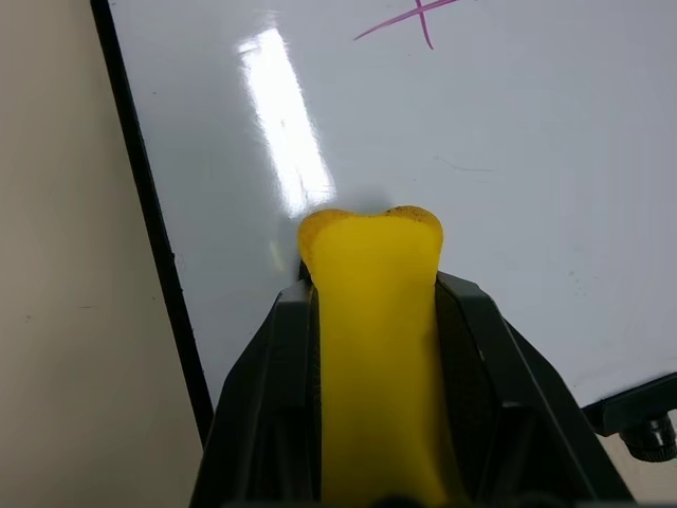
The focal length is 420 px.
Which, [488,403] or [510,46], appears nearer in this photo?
[488,403]

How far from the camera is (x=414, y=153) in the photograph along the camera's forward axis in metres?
0.121

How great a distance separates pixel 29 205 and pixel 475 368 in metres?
0.113

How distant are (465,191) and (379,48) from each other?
5.0 centimetres

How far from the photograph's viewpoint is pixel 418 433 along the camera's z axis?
8.0 cm

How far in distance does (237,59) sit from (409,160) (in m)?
0.056

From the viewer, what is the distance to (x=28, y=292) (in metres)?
0.102

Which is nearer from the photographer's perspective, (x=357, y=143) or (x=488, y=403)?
(x=488, y=403)

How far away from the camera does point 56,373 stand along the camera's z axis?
0.332ft

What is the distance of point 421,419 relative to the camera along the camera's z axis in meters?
0.081

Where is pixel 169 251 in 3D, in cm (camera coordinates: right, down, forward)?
(-4.2, -0.1, 10.7)

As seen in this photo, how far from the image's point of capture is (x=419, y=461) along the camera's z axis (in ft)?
0.257

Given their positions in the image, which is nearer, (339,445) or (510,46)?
(339,445)

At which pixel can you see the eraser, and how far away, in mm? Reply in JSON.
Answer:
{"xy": [370, 265], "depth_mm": 92}

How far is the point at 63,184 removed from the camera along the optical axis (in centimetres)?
11.0

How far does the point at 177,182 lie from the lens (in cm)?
10.9

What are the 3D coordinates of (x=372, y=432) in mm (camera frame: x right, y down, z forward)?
(8, 34, 79)
